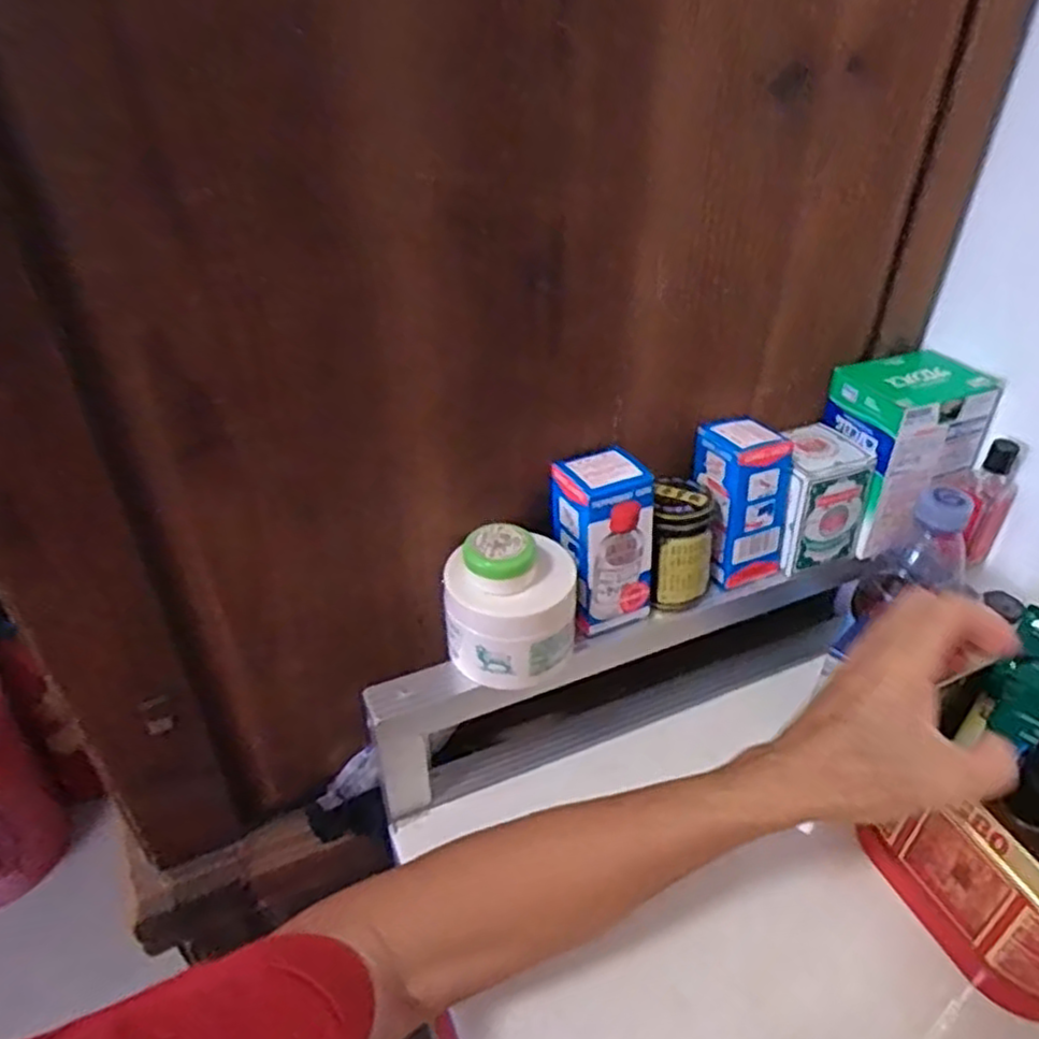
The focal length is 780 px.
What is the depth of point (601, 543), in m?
0.421
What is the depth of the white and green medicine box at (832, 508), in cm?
50.9
